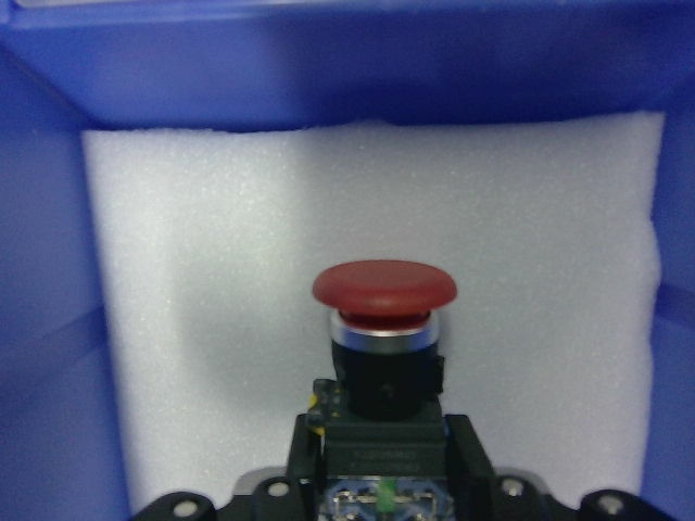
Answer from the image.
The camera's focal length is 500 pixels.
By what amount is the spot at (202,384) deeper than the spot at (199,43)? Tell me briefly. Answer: It's 4.5 cm deeper.
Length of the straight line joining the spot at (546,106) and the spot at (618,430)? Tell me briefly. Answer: Best guess: 10.7 cm.
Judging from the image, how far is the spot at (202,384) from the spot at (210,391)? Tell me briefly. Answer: approx 0.3 cm
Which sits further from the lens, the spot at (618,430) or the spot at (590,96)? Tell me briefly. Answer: That would be the spot at (618,430).
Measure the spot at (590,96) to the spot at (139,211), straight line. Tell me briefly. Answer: roughly 13.6 cm
